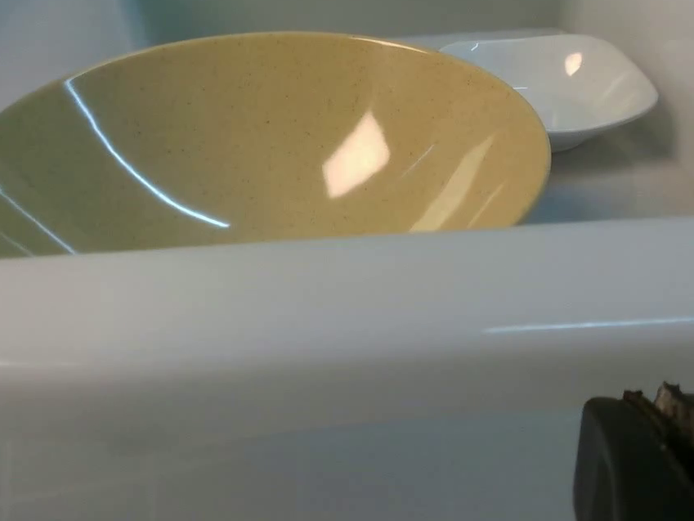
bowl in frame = Yes.
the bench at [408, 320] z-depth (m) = Not found.
